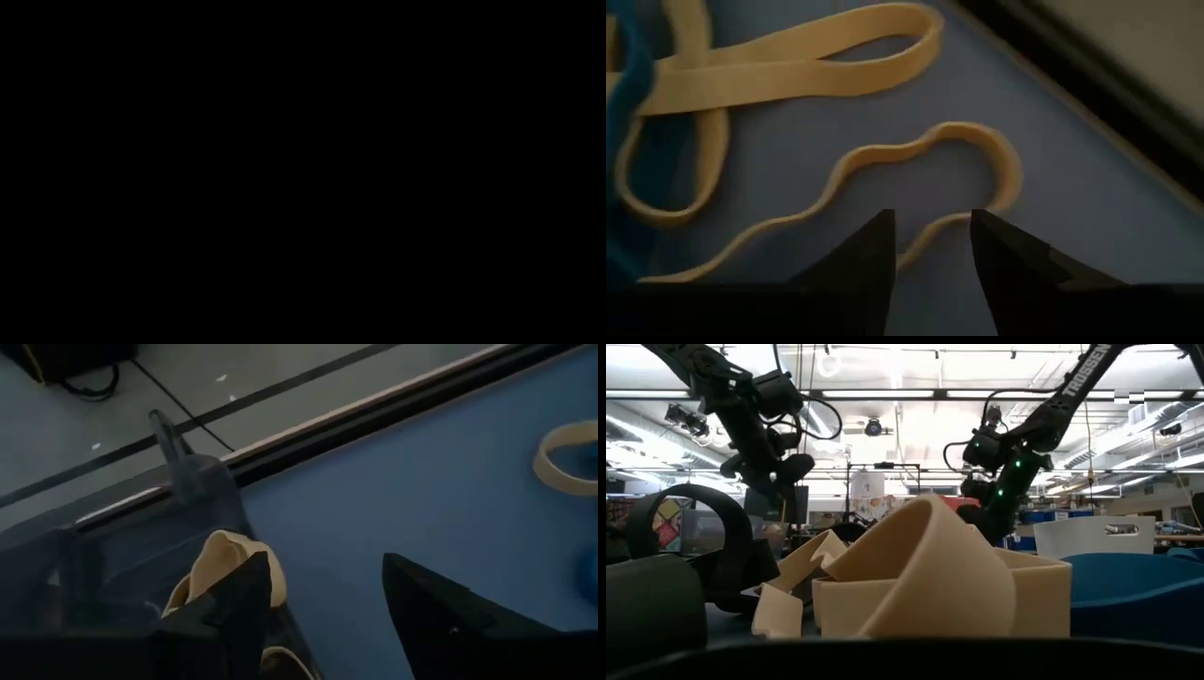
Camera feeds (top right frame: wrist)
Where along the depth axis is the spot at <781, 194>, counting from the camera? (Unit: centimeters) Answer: about 12.5cm
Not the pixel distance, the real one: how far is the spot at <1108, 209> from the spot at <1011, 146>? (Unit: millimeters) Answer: about 54mm
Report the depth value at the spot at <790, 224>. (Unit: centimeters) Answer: about 12.2cm
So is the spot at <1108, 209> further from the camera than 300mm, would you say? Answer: no
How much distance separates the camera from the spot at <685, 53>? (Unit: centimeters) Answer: about 11.7cm
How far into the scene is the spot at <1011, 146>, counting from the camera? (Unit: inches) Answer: about 5.6in
